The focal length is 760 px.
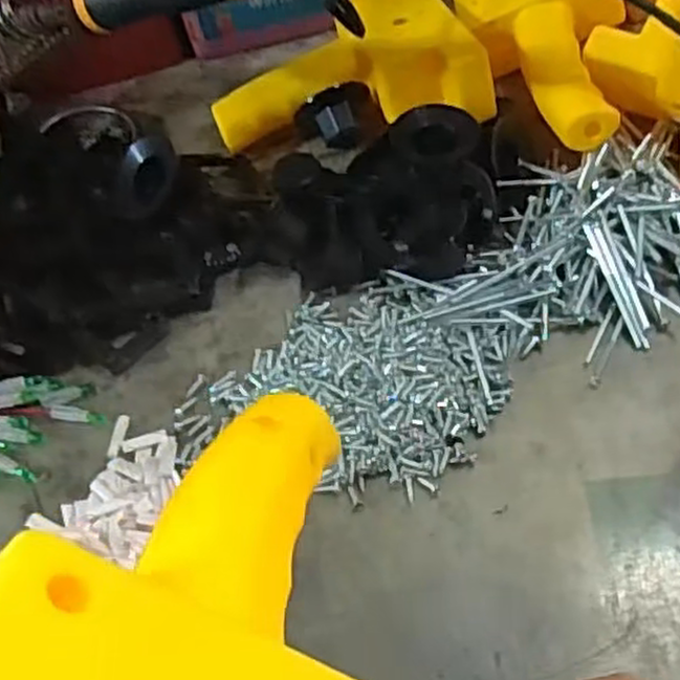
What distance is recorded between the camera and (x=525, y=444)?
1.177 ft

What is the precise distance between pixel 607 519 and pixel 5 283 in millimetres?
318

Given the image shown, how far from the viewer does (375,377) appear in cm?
37.8

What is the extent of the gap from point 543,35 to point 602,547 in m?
0.32

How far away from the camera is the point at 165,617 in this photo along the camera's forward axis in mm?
146

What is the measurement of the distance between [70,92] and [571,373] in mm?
376

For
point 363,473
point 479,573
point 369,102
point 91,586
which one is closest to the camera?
point 91,586

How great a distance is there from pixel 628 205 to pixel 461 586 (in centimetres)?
22.5

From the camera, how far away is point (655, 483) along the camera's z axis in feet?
1.09

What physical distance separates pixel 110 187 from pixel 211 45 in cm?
14.5

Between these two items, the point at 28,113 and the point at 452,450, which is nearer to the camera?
the point at 452,450

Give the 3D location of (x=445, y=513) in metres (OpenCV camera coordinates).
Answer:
(0.049, 0.081, 0.342)

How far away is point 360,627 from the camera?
0.32 metres

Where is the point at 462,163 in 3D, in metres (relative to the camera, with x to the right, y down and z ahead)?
(0.068, -0.094, 0.422)

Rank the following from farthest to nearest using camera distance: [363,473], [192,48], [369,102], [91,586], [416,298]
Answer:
[192,48], [369,102], [416,298], [363,473], [91,586]

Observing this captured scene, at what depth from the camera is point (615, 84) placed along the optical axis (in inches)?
18.10

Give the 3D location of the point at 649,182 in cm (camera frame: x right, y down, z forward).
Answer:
(17.1, -8.7, 41.4)

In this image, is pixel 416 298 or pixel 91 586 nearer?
pixel 91 586

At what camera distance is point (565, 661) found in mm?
293

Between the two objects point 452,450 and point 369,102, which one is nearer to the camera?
point 452,450

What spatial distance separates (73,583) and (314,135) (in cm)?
40.0

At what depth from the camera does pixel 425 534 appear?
339 millimetres

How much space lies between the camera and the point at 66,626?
131 millimetres
